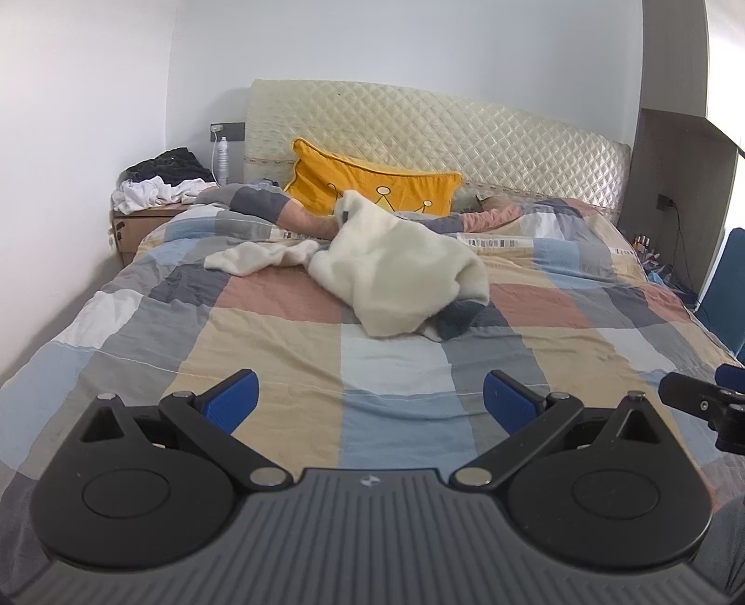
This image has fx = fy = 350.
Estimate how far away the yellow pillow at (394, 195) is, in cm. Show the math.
True size ~ 61.7 cm
Opposite edges: (293, 173), (450, 208)
Size in pixels = sqrt((450 - 293)**2 + (208 - 173)**2) = 161 px
Depth = focal length * true size / size in pixels = 350 * 61.7 / 161 = 134.1 cm
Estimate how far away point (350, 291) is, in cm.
70.5
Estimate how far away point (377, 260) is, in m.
0.770
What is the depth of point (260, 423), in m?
0.417
